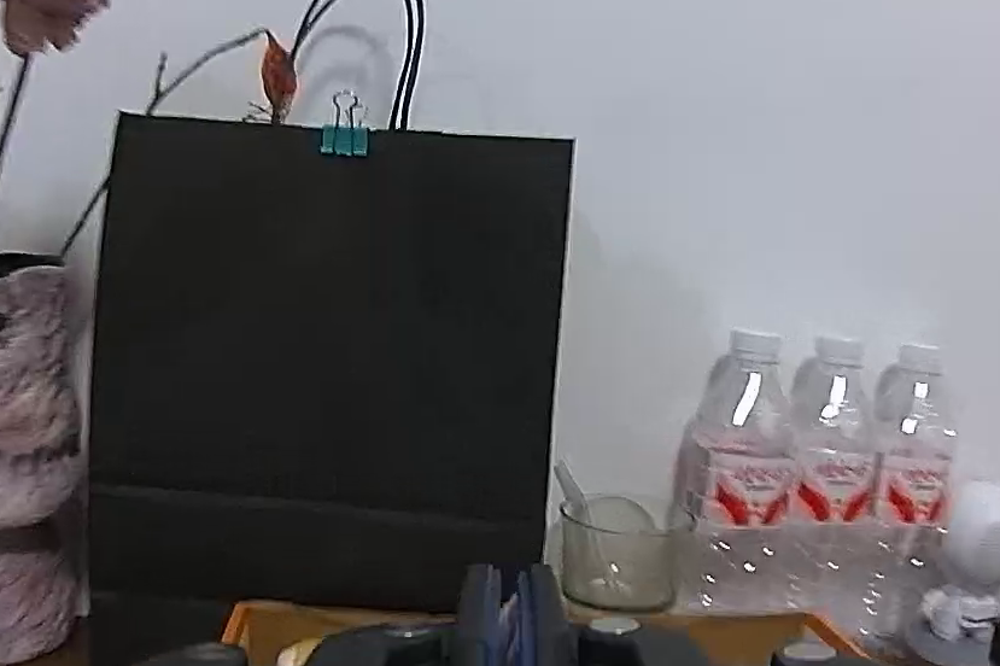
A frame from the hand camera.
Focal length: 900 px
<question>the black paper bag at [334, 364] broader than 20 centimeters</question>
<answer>Yes.</answer>
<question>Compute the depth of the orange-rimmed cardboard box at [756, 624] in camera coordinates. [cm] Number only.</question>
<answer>49.5</answer>
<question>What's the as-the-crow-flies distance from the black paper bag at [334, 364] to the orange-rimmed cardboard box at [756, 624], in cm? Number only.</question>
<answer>28.1</answer>
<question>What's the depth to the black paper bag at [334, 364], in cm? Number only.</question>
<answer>46.4</answer>
